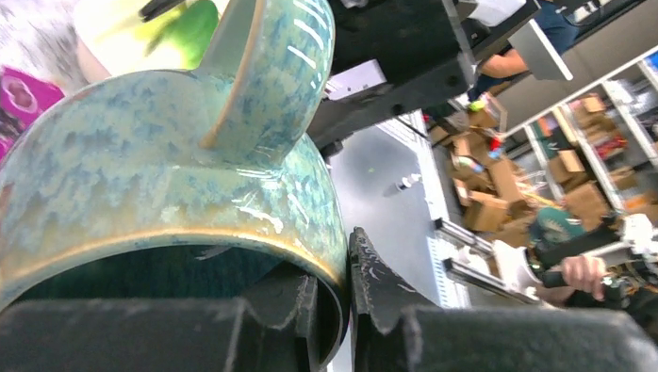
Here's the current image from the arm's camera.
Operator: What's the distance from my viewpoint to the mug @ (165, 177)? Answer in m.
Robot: Approx. 0.088 m
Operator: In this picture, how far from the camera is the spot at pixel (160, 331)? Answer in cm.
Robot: Approx. 3.2 cm
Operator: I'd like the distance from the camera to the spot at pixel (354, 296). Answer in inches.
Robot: Approx. 3.2 in
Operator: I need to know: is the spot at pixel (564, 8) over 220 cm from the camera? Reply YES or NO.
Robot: NO
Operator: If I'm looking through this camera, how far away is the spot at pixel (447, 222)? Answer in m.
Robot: Approx. 1.030 m
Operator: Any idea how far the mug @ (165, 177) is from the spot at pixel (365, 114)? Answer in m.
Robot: Approx. 0.147 m
